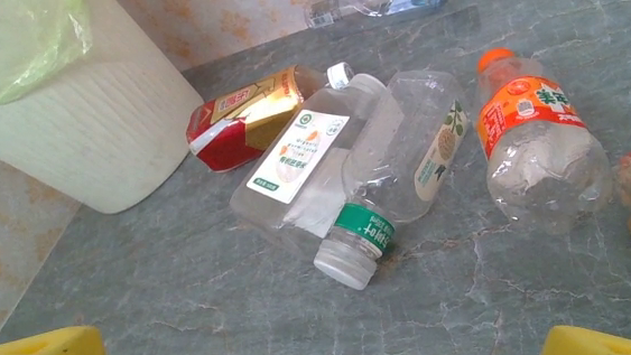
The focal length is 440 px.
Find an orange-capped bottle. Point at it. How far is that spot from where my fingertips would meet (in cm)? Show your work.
Where the fingertips would meet: at (323, 346), depth ~ 9.3 cm
Orange-capped bottle: at (536, 141), depth ~ 24.0 cm
Forward = object depth - fingertip depth = 24.0 - 9.3 = 14.7 cm
Right of the fingertips ~ 11.8 cm
Down from the fingertips ~ -5.8 cm
Distance = sqrt(forward**2 + right**2 + down**2) = sqrt(14.7**2 + 11.8**2 + (-5.8)**2) = 19.7 cm
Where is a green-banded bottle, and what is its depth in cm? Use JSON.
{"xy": [396, 169], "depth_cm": 29.2}
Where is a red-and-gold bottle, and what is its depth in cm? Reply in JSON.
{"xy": [244, 113], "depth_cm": 42.8}
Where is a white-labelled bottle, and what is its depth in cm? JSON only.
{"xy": [295, 158], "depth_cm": 35.9}
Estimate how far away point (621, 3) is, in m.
0.338
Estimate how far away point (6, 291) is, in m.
0.656
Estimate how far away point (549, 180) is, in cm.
22.9
